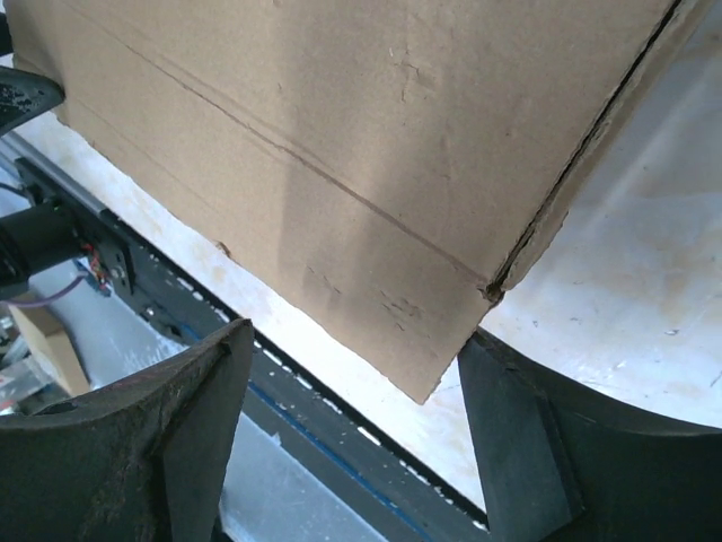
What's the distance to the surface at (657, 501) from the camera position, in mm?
Somewhere near 56 mm.

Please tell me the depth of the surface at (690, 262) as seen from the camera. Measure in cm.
14.5 cm or so.

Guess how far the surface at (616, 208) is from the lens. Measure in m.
0.151 m from the camera.

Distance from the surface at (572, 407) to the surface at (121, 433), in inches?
Looks like 2.9 in.

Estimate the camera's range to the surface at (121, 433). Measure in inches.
It's about 2.5 in away.

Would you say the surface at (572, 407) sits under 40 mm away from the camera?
no

